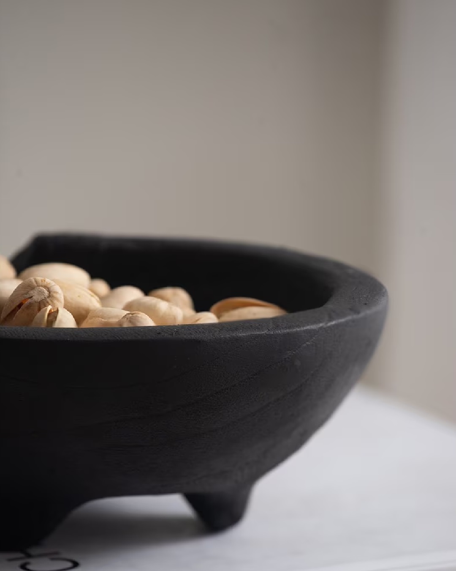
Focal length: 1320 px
**Question:** Looking at this photo, would you say the bowl foot at (221, 507) is nearer to the camera than the spot at (33, 393)?
(A) No (B) Yes
**Answer:** (A) No

**Question:** Please tell me the depth of the pistachio shell at (115, 318) as seen from the camera.
(A) 374 millimetres (B) 171 millimetres
**Answer:** (A) 374 millimetres

**Question:** What distance separates the spot at (437, 474) from the camera?
(A) 2071 millimetres (B) 501 millimetres (C) 4209 millimetres (D) 1019 millimetres
**Answer:** (B) 501 millimetres

**Question:** From where this photo was taken, how far away is the spot at (240, 340)?
(A) 353 millimetres (B) 1644 millimetres (C) 761 millimetres
**Answer:** (A) 353 millimetres

**Question:** Please give distance of the pistachio shell at (115, 318) from the bowl foot at (221, 507).
(A) 121 millimetres (B) 183 millimetres (C) 80 millimetres (D) 53 millimetres
**Answer:** (C) 80 millimetres

**Question:** i need the depth for the spot at (32, 393)
(A) 665 millimetres (B) 345 millimetres
**Answer:** (B) 345 millimetres

**Question:** So how far is the spot at (33, 393) from the spot at (437, 474)?
(A) 826 millimetres (B) 104 millimetres (C) 208 millimetres (D) 414 millimetres
**Answer:** (C) 208 millimetres

